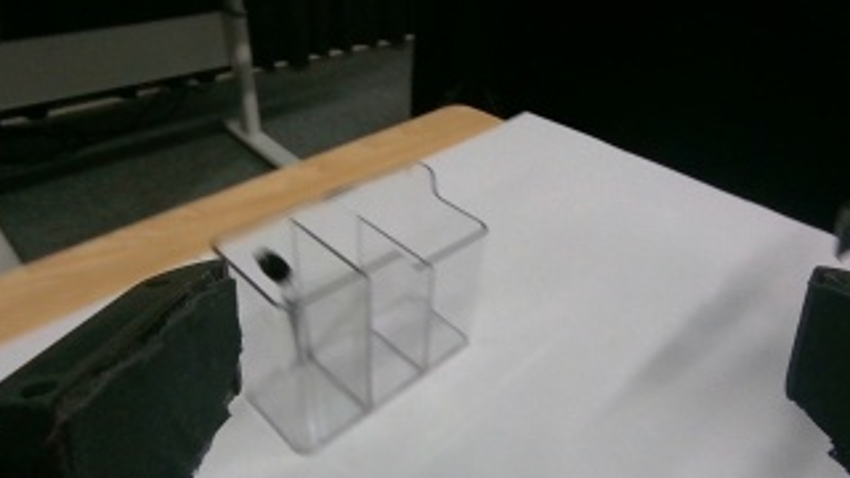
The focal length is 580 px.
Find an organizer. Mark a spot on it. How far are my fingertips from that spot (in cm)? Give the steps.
Where the fingertips would meet: at (508, 304), depth ~ 11.4 cm
Organizer: at (354, 272), depth ~ 25.0 cm
Forward = object depth - fingertip depth = 25.0 - 11.4 = 13.6 cm
Right of the fingertips ~ -5.5 cm
Down from the fingertips ~ -0.5 cm
Straight-line distance = sqrt(forward**2 + right**2 + down**2) = sqrt(13.6**2 + (-5.5)**2 + (-0.5)**2) = 14.7 cm
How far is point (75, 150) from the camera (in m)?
1.734
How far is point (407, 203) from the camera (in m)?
0.331
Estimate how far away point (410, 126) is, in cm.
64.9
